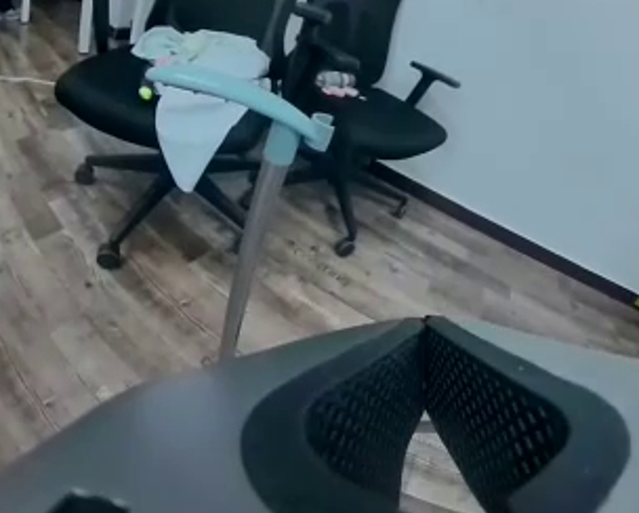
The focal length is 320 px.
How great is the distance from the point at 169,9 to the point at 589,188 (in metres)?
1.78

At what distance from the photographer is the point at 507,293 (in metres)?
1.18

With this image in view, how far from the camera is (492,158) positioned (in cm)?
122.9

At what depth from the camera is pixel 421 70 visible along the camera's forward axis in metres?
1.08

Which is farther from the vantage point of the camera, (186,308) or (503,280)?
(503,280)

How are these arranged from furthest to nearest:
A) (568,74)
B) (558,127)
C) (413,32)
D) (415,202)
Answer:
(415,202) → (413,32) → (558,127) → (568,74)

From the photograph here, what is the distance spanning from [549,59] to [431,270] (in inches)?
39.19

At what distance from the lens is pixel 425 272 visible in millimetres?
1177

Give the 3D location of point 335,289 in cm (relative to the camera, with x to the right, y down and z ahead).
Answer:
(4.7, 10.2, 104.3)

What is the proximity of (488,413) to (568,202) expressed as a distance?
1.52m

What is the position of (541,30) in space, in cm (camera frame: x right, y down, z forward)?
(83.2, -86.1, 81.7)

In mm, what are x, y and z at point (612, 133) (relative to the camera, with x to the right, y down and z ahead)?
(1187, -442, 872)

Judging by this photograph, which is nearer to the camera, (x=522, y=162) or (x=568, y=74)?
(x=568, y=74)

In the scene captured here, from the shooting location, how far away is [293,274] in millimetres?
1048

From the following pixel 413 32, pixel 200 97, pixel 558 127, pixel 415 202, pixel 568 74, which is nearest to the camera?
pixel 200 97

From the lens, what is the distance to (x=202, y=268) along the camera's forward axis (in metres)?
0.98

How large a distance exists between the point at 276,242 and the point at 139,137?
22.09 inches

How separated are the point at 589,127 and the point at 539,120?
0.23 metres

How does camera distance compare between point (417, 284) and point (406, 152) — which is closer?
point (406, 152)

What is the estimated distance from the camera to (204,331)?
0.85 metres

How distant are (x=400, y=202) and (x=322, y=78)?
621 millimetres

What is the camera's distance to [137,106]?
632 mm

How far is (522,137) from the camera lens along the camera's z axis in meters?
1.10
